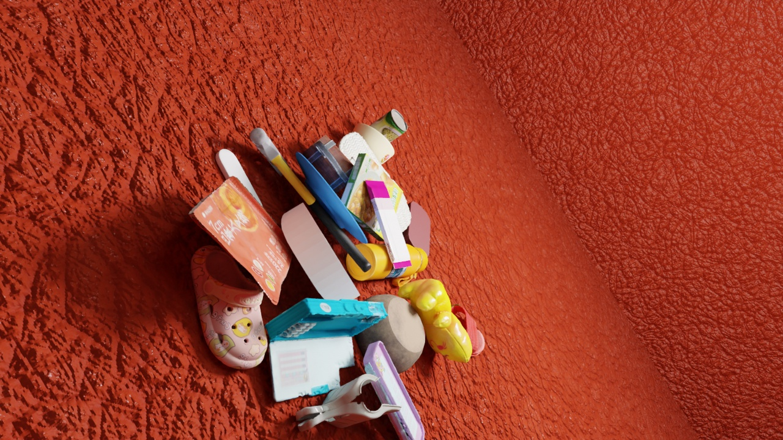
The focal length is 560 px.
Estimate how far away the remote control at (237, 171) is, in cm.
100.2
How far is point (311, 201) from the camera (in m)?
1.032
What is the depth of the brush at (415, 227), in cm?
142.0
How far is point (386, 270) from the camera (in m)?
1.192
